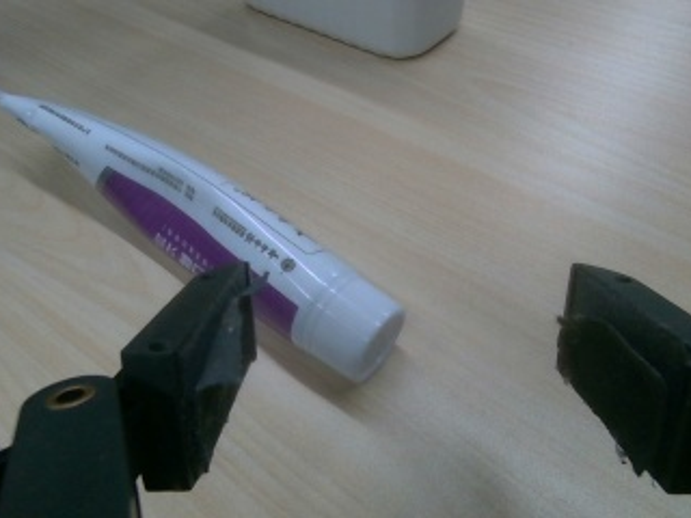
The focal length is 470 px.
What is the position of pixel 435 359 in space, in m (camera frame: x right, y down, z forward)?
(0.030, 0.034, 0.155)

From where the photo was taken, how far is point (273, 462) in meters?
0.14

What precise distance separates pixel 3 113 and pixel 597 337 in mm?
298

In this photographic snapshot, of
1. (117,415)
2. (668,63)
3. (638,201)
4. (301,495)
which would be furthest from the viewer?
(668,63)

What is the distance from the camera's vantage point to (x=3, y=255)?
19.2cm

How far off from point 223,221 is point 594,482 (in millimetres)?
137

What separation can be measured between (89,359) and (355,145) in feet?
0.46

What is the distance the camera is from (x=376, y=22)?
0.25 meters

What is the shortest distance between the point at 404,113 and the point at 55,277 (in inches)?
6.77

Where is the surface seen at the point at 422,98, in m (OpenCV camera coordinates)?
(0.040, -0.084, 0.244)

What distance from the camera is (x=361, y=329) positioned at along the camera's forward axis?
13.2 cm

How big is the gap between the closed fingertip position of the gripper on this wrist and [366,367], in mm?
37

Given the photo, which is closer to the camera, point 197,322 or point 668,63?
point 197,322

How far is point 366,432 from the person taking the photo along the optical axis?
0.464 feet

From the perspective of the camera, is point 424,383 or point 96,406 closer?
point 96,406

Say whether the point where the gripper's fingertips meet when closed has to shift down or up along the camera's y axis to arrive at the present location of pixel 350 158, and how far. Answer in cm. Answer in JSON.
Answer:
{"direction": "up", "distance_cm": 5.5}

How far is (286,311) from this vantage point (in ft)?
0.46

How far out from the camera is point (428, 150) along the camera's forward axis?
0.22m

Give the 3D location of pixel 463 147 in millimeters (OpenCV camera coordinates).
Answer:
(56, -52, 219)

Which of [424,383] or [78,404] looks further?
[424,383]

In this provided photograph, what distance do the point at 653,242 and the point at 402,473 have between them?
134mm

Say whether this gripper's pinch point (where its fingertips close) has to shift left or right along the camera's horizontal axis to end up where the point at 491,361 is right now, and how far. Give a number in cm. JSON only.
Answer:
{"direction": "right", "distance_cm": 3.5}

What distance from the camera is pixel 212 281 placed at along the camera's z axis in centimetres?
9.0

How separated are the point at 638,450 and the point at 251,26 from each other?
0.30 metres

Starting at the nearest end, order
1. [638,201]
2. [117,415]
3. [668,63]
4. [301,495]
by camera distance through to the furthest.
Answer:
1. [117,415]
2. [301,495]
3. [638,201]
4. [668,63]

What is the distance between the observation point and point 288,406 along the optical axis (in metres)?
0.15

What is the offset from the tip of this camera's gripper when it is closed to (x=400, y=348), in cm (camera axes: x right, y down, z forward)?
(0.5, 2.2, 4.6)
